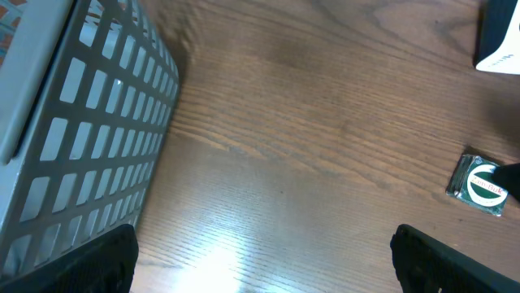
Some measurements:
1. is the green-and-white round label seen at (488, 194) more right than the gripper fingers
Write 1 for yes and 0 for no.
1
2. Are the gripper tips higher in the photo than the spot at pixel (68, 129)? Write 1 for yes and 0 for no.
0.
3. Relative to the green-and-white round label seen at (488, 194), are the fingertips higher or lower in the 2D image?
Lower.
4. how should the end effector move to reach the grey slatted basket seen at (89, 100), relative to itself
Left by 12.1 cm, then up by 2.0 cm, then forward by 10.9 cm.
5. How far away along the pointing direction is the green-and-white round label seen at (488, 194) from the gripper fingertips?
21.7 cm.
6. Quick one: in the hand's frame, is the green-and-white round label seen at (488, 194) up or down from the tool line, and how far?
Down by 14.0 cm.
